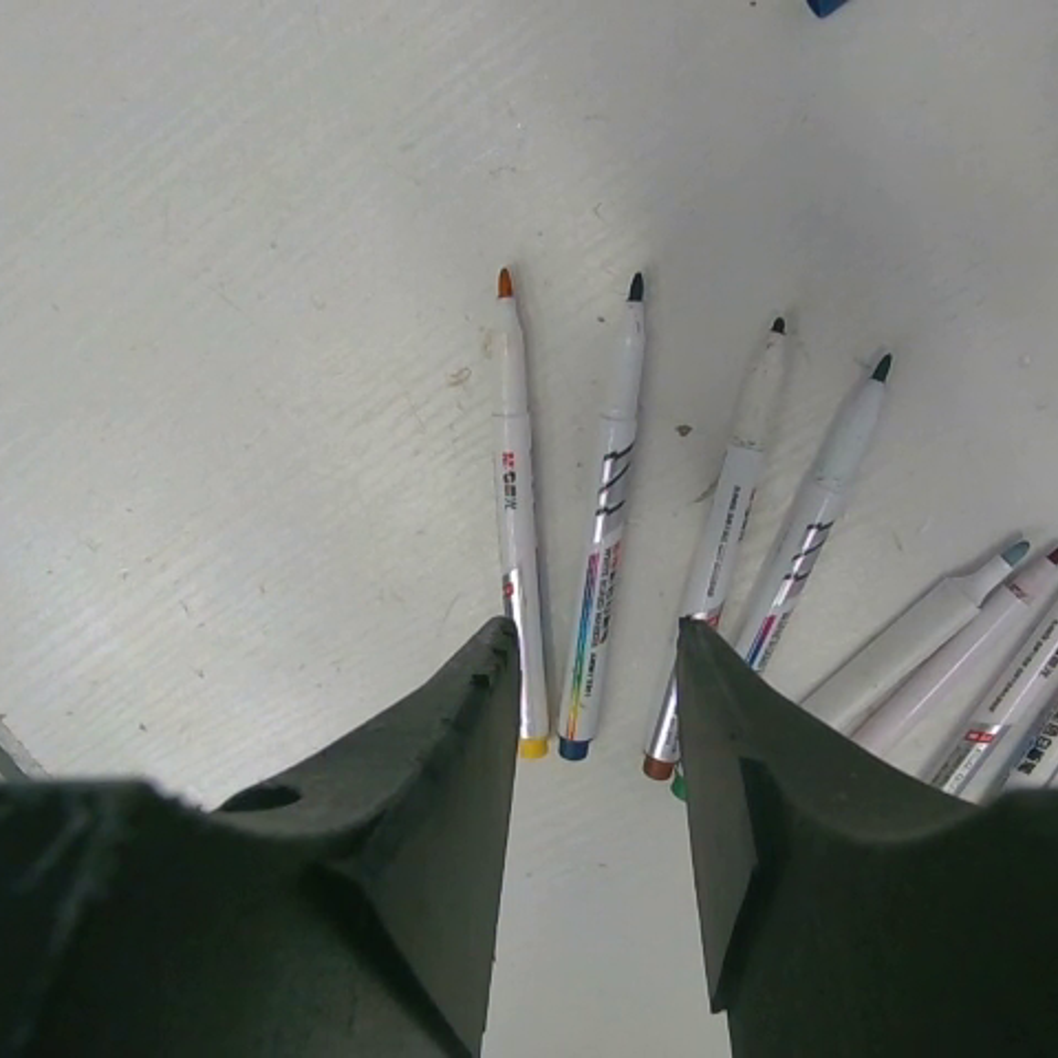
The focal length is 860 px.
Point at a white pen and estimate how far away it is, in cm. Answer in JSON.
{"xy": [583, 704], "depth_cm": 24.5}
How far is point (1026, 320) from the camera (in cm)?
21.0
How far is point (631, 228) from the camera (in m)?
0.211
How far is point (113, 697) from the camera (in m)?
0.264
